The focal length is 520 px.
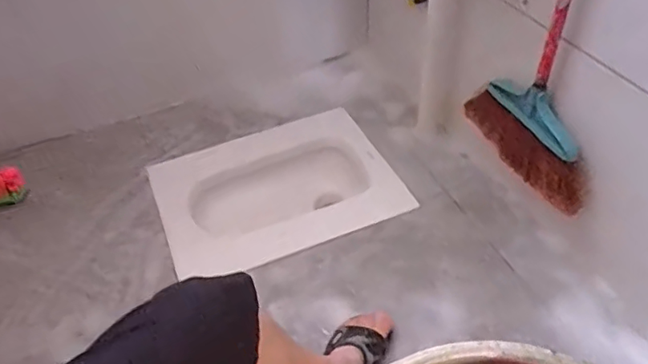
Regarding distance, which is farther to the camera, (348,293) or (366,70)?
(366,70)

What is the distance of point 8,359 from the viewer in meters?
1.030

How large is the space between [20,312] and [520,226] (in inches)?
42.58

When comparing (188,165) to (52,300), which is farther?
(188,165)

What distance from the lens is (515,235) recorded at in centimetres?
117.5

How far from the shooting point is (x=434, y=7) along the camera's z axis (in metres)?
1.199

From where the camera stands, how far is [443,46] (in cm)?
126.3

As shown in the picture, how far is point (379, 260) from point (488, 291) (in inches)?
8.98

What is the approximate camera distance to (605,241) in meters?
0.907

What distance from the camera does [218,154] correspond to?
136.9cm

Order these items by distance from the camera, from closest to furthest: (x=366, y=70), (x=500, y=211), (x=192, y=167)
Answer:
(x=500, y=211) < (x=192, y=167) < (x=366, y=70)

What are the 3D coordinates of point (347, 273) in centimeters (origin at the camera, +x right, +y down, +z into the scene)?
(4.9, 19.0, 108.4)

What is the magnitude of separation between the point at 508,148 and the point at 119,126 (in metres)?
1.038

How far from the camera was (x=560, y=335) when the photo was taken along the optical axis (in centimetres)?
97.3

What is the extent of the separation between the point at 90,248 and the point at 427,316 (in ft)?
2.380

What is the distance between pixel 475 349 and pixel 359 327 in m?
0.230

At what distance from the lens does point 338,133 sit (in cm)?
138.3

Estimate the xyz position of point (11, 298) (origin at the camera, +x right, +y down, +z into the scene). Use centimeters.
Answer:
(-64.2, 24.0, 107.0)

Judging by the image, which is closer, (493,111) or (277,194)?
(493,111)

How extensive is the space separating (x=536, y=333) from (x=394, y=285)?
28.1 cm

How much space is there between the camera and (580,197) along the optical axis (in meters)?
0.953

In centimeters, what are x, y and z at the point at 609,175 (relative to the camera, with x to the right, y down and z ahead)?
(48.9, -1.2, 89.1)

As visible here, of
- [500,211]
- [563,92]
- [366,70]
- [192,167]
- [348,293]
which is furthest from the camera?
[366,70]
